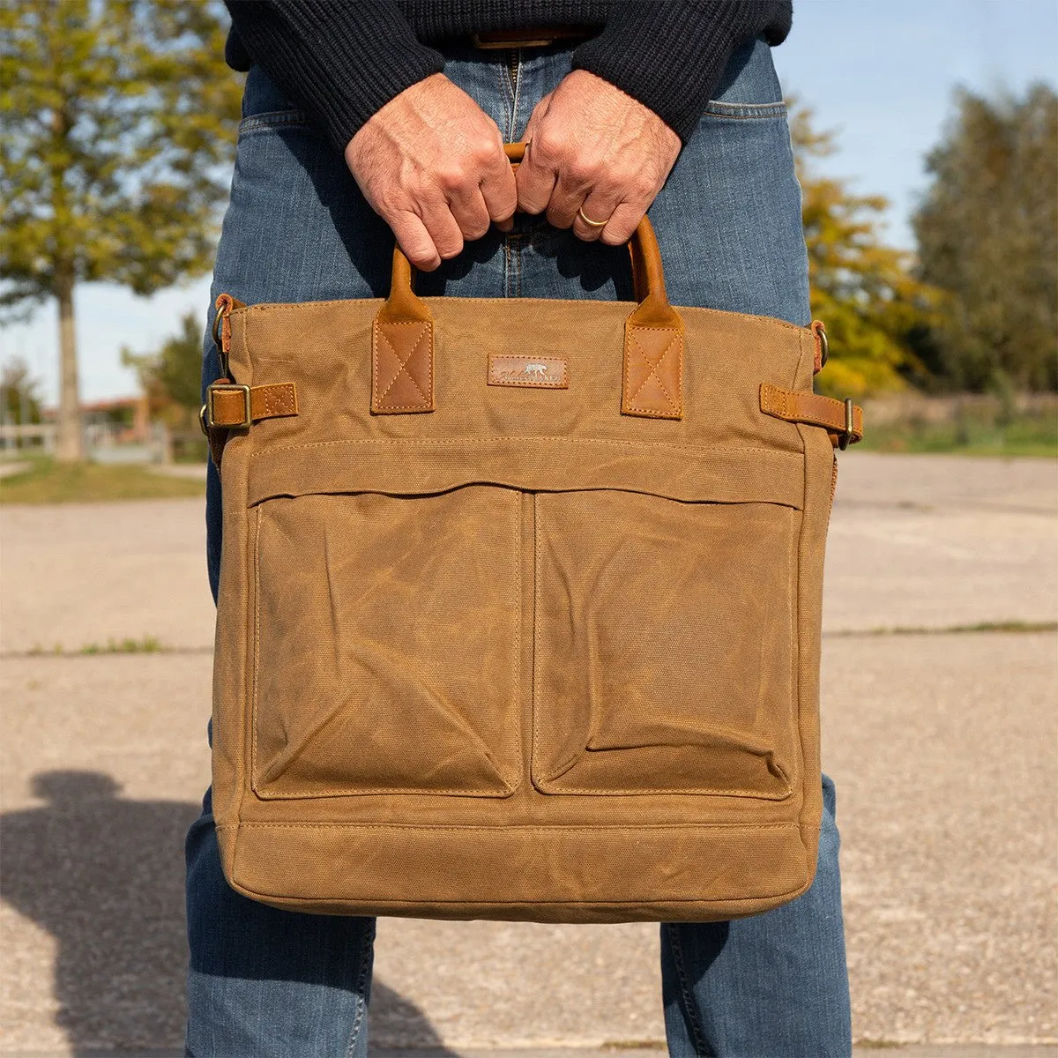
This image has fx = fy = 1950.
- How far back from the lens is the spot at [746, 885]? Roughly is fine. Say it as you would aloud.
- one hundred twenty-six centimetres
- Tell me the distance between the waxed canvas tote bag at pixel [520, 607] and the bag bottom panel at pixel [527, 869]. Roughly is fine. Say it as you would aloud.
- seventeen centimetres
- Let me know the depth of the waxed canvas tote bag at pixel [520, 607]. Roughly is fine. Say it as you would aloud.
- one hundred twenty-six centimetres
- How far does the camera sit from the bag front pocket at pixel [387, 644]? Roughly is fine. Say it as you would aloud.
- one hundred twenty-five centimetres
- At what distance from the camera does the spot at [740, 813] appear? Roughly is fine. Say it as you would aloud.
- one hundred twenty-six centimetres
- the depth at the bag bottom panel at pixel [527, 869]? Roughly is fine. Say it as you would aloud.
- one hundred twenty-four centimetres
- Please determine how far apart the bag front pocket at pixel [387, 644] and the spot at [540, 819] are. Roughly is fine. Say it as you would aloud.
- fifteen centimetres
